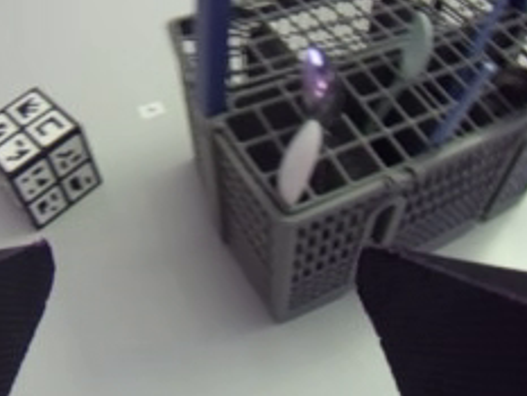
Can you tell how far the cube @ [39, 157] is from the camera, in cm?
31 cm
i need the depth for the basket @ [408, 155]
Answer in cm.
22 cm
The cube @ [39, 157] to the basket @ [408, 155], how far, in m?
0.21 m
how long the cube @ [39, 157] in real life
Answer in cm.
8 cm
